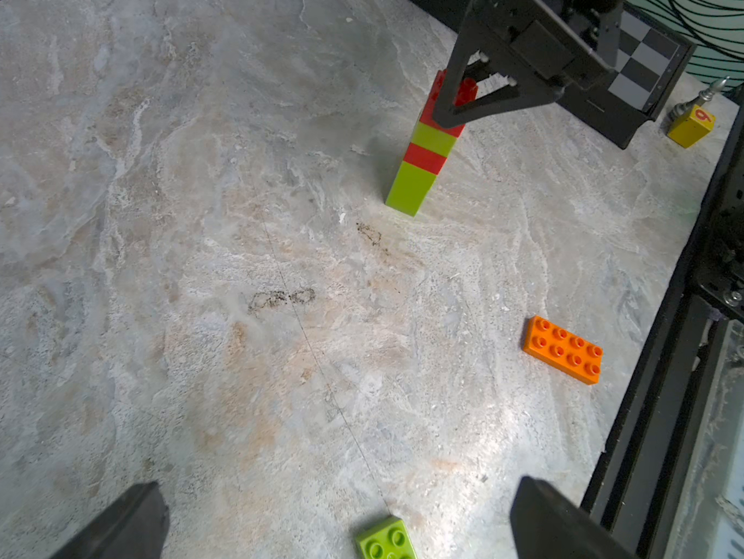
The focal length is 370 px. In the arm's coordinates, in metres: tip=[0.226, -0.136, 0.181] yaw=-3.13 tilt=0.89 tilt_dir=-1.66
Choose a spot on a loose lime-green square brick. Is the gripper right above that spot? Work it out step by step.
Loose lime-green square brick: at (389, 557)
Spot straight below the gripper: (307, 476)
Gap right in the image ≈ 0.055 m
Gap up in the image ≈ -0.046 m
Image right, in the arm's axes = (cos(yaw), sin(yaw)) = (cos(-3.13), sin(-3.13)) = (-1.000, -0.012)
Image up, in the arm's axes = (-sin(yaw), cos(yaw)) = (0.012, -1.000)
Move = gap right × image right + gap up × image up = 0.055 × (-1.000, -0.012) + (-0.046) × (0.012, -1.000) = (-0.056, 0.045) m
New position = tip + move = (0.226, -0.136) + (-0.056, 0.045) = (0.170, -0.091) m
Length of the move = √((-0.056)² + 0.045²) = 0.072 m
Lined up (within 0.02 m)? 0.072 ≥ 0.02, so no
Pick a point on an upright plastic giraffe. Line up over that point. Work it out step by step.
Upright plastic giraffe: at (421, 165)
Spot straight below the gripper: (307, 476)
Gap right in the image ≈ 0.085 m
Gap up in the image ≈ 0.216 m
Image right, in the arm's axes = (cos(yaw), sin(yaw)) = (cos(-3.13), sin(-3.13)) = (-1.000, -0.012)
Image up, in the arm's axes = (-sin(yaw), cos(yaw)) = (0.012, -1.000)
Move = gap right × image right + gap up × image up = 0.085 × (-1.000, -0.012) + 0.216 × (0.012, -1.000) = (-0.082, -0.217) m
New position = tip + move = (0.226, -0.136) + (-0.082, -0.217) = (0.144, -0.353) m
Length of the move = √((-0.082)² + (-0.217)²) = 0.232 m
Lined up before moving (within 0.02 m)? 0.232 ≥ 0.02, so no
